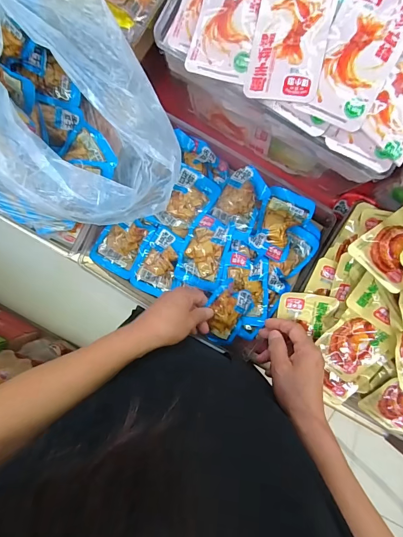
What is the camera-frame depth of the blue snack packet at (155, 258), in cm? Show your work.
Opposite edges: (171, 232), (147, 294)
Actual span across the line of sight: about 10.2 cm
Span in pixels = sqrt((171 - 147)^2 + (294 - 232)^2) = 66 px
Focal length: about 340 px
Depth = focal length * actual span / span in pixels = 340 * 10.2 / 66 = 52.5 cm
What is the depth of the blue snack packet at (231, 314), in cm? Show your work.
Opposite edges: (244, 289), (212, 340)
Actual span across the line of sight: about 8.7 cm
Span in pixels = sqrt((244 - 212)^2 + (340 - 289)^2) = 60 px
Depth = focal length * actual span / span in pixels = 340 * 8.7 / 60 = 49.3 cm
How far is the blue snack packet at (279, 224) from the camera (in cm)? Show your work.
Opposite edges: (295, 193), (266, 257)
Actual span across the line of sight: about 9.7 cm
Span in pixels = sqrt((295 - 266)^2 + (257 - 193)^2) = 70 px
Depth = focal length * actual span / span in pixels = 340 * 9.7 / 70 = 47.1 cm
